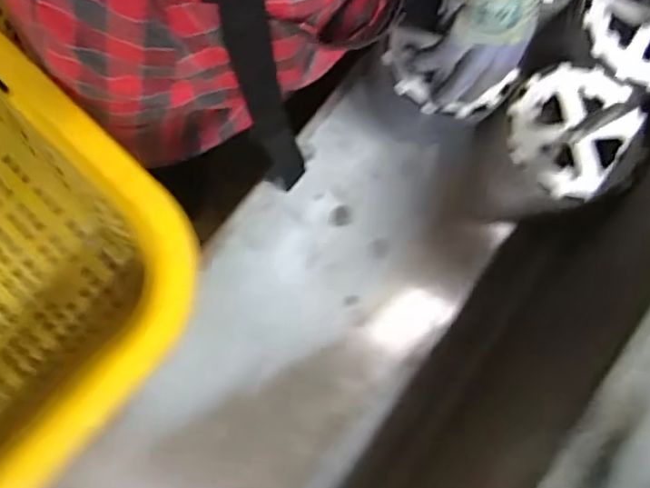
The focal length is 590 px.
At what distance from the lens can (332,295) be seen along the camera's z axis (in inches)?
23.35

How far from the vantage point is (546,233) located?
0.633 m

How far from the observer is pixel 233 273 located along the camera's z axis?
0.588 m

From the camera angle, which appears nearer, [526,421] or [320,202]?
[526,421]

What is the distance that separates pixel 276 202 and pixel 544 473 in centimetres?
32.0

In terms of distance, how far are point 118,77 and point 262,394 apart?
1.039 feet

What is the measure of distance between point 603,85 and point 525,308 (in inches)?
8.83

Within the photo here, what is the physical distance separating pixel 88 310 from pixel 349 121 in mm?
450

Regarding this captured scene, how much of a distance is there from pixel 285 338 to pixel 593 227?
0.301 m

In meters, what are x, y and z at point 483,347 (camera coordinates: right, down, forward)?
(0.144, 0.095, 0.605)

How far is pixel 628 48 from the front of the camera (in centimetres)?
61.1

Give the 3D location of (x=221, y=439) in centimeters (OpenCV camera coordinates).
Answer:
(-10.0, 17.6, 55.2)

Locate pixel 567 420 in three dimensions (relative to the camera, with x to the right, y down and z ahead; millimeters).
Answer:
(159, 117, 443)

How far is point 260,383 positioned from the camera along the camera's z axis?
568mm

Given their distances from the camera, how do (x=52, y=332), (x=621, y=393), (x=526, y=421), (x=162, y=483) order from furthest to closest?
(x=52, y=332) > (x=162, y=483) > (x=526, y=421) > (x=621, y=393)

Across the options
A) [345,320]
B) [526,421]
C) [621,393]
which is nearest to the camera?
[621,393]

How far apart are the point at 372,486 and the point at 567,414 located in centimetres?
23.1

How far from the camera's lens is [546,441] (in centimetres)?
45.1

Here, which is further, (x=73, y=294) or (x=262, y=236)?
(x=73, y=294)

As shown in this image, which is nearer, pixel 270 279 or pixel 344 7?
pixel 344 7

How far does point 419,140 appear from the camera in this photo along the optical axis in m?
0.632

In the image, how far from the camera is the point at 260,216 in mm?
598

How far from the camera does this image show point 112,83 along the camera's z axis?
422 millimetres
